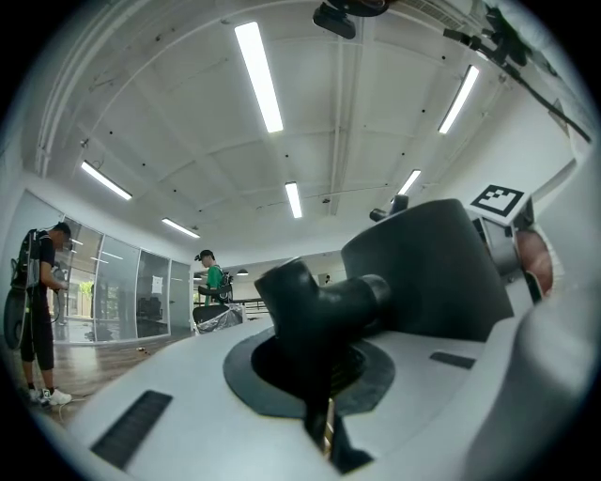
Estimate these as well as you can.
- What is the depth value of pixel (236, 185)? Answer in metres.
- 3.277 m or so.
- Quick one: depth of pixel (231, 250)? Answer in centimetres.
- Looks like 465.0 cm.
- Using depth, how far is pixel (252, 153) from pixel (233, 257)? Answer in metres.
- ~3.394 m
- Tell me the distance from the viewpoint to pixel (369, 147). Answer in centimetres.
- Somewhere near 242.3 cm.
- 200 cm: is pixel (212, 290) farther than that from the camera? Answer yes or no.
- no
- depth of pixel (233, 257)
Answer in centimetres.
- It's about 456.6 cm away.
